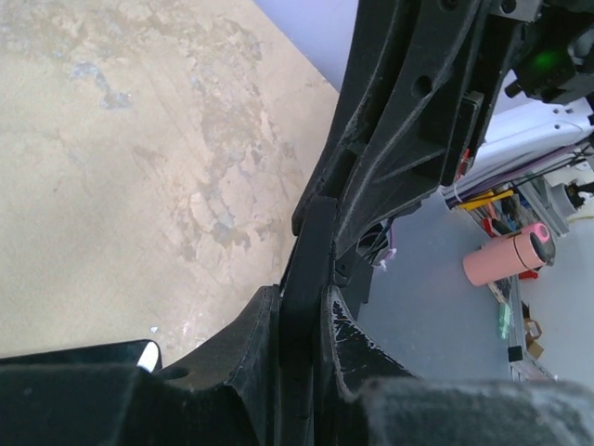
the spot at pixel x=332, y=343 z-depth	3.5 in
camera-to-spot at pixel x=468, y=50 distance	6.3 in
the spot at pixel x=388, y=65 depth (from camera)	6.7 in
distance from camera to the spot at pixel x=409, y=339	21.9 in
